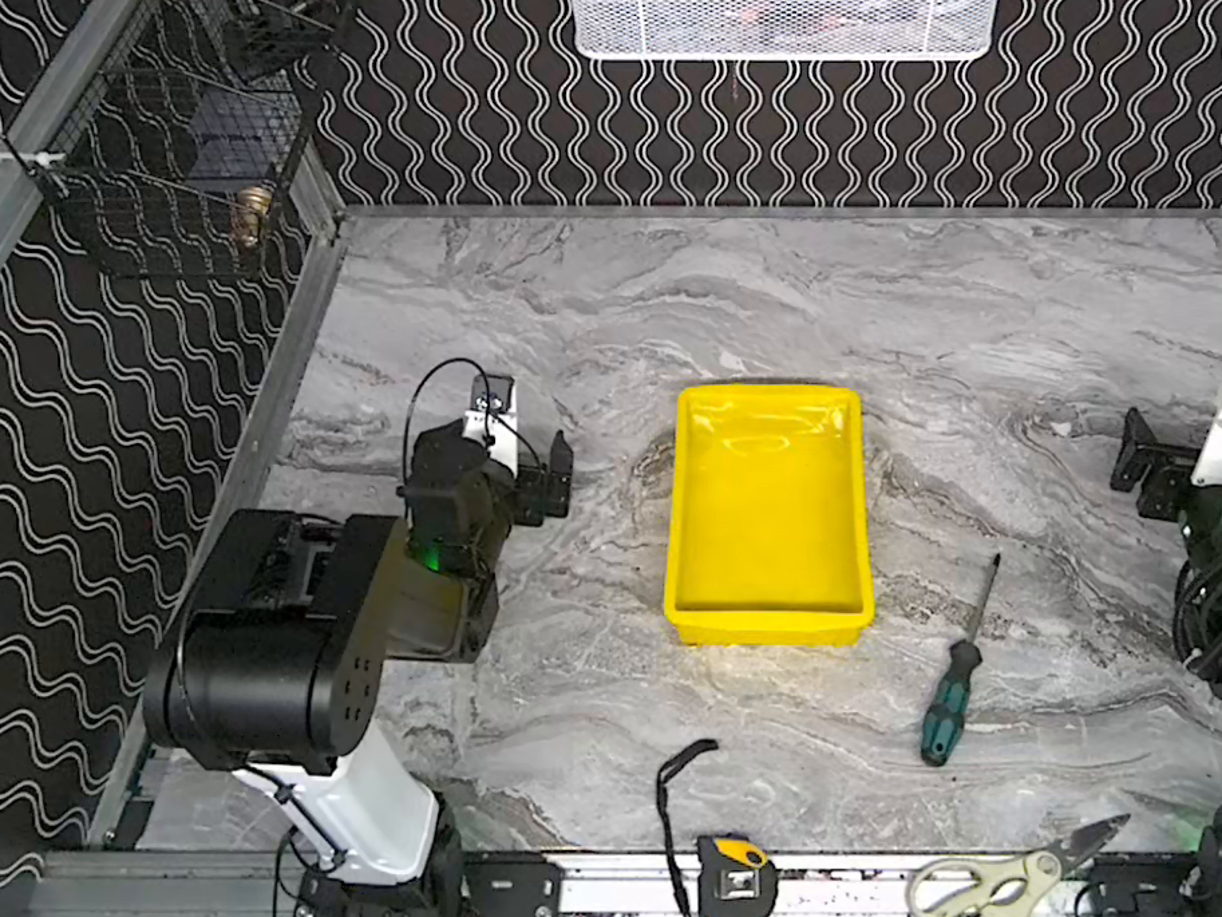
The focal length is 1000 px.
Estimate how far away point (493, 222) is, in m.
1.222
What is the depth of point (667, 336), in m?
1.108
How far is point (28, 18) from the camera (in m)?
0.762
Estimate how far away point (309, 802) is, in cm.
53.8
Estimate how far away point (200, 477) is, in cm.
100.3
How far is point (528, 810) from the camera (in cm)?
81.0
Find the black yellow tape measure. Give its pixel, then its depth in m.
(738, 878), 0.747 m
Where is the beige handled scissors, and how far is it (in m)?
(981, 904), 0.760 m
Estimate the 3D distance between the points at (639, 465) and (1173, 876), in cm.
57.4
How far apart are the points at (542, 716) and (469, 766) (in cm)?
6.9
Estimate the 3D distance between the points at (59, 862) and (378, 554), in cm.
53.7
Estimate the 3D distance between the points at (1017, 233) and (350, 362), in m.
0.789
